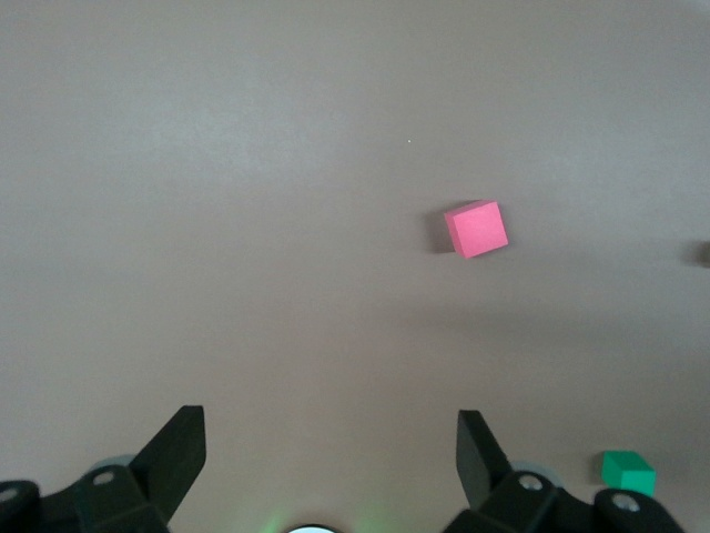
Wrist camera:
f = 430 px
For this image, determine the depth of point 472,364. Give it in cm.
Point 472,364 sits about 65.7 cm away.
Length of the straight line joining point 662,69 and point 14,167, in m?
About 0.908 m.
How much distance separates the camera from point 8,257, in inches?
Somewhere near 25.0 in.
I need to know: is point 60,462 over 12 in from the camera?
Yep.
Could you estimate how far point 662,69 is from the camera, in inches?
Roughly 22.4 in.
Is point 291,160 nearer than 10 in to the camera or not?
Nope.
